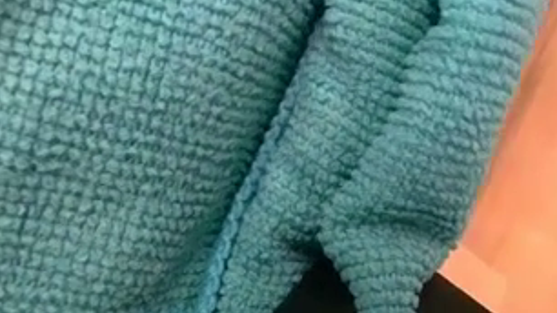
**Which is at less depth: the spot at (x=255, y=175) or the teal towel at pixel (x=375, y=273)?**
The teal towel at pixel (x=375, y=273)

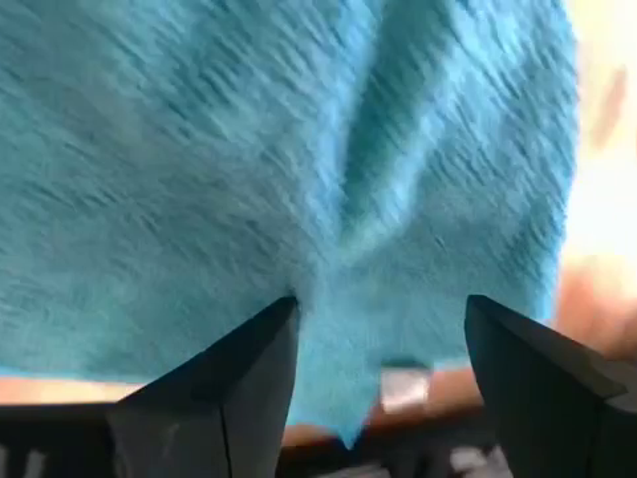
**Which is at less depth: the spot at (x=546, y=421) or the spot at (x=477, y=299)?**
The spot at (x=546, y=421)

